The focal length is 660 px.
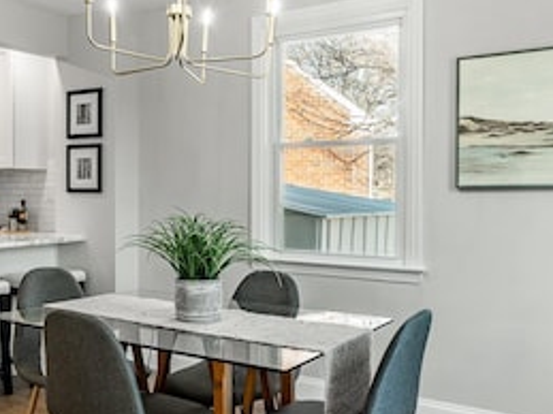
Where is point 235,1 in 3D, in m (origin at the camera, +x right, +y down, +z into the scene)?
(-0.27, -1.31, 4.18)

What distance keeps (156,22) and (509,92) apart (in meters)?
2.41

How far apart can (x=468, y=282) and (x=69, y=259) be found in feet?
9.25

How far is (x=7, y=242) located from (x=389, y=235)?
8.12ft

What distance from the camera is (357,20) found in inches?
149

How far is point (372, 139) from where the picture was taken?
381 centimetres

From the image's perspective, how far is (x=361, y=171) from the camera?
3.86 m

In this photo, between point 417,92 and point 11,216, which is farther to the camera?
point 11,216

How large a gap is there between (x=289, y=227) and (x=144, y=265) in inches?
46.1

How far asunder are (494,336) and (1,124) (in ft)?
12.5

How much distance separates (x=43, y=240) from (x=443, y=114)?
9.21 ft

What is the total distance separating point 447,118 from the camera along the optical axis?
3.54m

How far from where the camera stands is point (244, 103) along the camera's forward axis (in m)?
4.15

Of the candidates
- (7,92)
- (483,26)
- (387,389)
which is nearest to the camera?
(387,389)

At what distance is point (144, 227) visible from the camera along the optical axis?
15.3 ft

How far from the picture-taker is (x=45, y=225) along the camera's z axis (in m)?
5.15

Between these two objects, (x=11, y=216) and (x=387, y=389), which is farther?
(x=11, y=216)

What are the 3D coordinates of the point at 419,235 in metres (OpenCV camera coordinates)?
(0.76, 0.15, 3.63)

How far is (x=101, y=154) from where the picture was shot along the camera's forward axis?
462 cm

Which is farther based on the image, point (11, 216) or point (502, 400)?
point (11, 216)

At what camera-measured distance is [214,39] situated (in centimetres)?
427

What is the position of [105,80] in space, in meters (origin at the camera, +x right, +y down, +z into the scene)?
(-1.21, -0.90, 4.59)

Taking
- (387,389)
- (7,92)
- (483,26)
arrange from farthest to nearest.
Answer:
(7,92) → (483,26) → (387,389)
